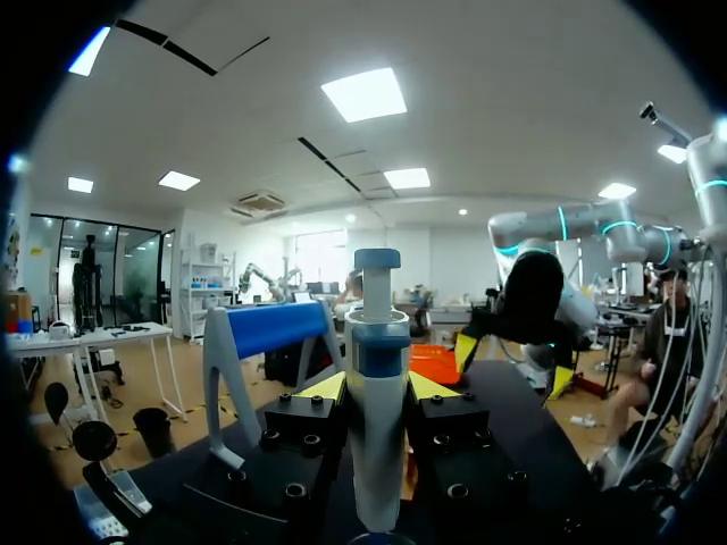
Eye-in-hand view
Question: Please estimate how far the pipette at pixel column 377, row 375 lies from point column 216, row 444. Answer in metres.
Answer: 0.40

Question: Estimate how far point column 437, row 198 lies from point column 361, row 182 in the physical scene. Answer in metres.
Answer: 1.36

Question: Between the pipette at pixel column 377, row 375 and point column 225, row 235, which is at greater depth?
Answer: point column 225, row 235

